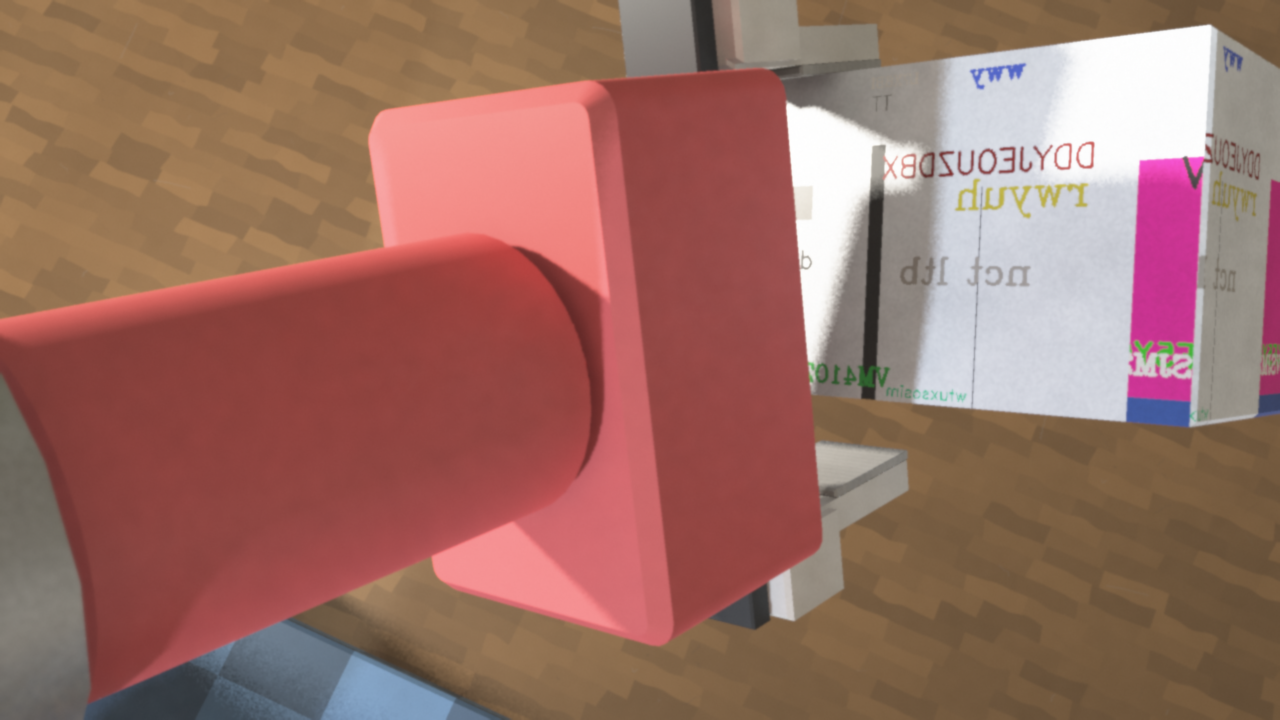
Input: The box at (1046, 230) and the point at (147, 631): which one is nearer to the camera?
Output: the point at (147, 631)
Input: nearer the camera? the point at (827, 135) or the point at (363, 561)
Output: the point at (363, 561)
Input: Depth reading at the point at (753, 647)? Give it in millimetres.
Output: 1146 mm
